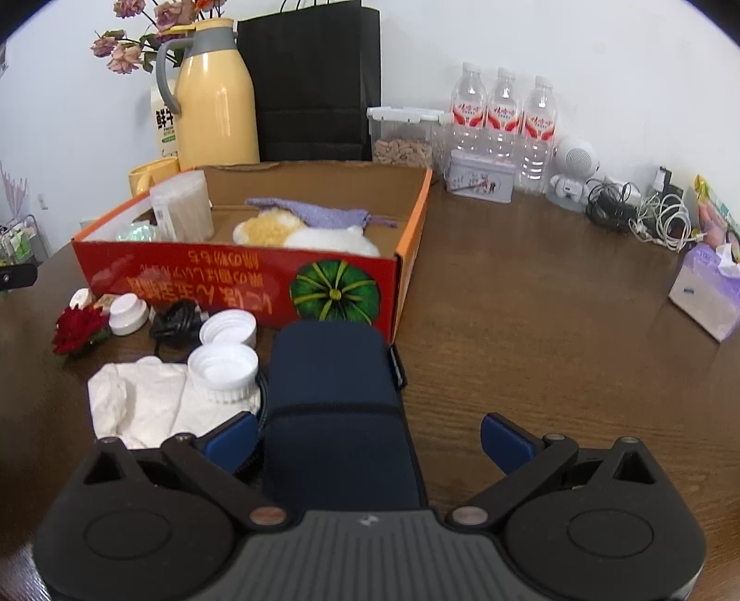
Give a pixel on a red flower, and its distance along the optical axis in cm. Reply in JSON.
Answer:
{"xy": [79, 326], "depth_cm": 20.8}

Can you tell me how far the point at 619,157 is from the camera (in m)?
0.462

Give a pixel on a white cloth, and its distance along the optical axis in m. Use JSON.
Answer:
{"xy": [139, 398], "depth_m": 0.157}

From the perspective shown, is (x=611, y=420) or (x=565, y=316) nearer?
(x=611, y=420)

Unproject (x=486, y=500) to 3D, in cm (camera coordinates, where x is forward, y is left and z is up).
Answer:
(6.2, -2.4, -3.4)

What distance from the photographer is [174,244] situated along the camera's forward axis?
213 mm

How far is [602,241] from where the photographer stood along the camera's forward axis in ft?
1.371

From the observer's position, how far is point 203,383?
6.44 inches

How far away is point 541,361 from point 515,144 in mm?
449

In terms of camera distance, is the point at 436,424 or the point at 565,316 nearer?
the point at 436,424

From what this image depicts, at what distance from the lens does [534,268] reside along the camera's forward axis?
0.332 m

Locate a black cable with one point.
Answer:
(178, 319)

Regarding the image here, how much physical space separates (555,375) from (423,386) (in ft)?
0.325

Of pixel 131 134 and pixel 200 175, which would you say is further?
pixel 131 134

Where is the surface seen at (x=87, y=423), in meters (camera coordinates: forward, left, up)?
(0.174, 0.200, -0.063)

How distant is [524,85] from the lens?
1.446ft

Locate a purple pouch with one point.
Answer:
[319,213]

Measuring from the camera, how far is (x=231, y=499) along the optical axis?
0.060 meters

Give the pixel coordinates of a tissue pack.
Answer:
(708, 287)

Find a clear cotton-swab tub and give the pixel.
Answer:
(183, 206)

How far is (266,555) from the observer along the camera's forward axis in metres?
0.045

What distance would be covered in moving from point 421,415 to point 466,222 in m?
0.304

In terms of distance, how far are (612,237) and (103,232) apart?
0.689 meters
